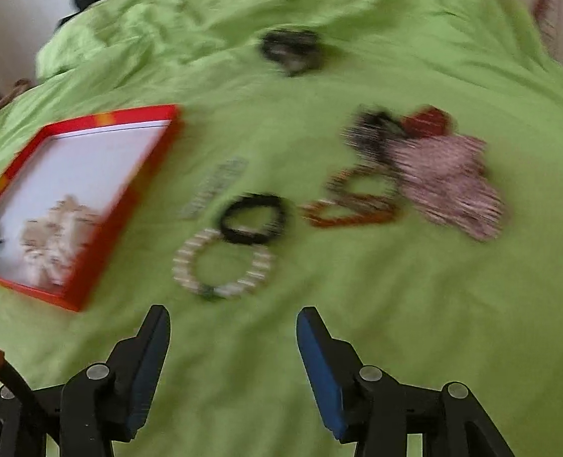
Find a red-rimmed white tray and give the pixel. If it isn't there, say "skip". (142, 167)
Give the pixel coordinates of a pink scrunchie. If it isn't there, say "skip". (453, 183)
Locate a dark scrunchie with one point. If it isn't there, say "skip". (293, 47)
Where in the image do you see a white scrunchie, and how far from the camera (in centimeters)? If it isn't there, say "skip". (56, 238), 21.0 cm
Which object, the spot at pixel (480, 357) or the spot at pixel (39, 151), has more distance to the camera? The spot at pixel (39, 151) is deeper.
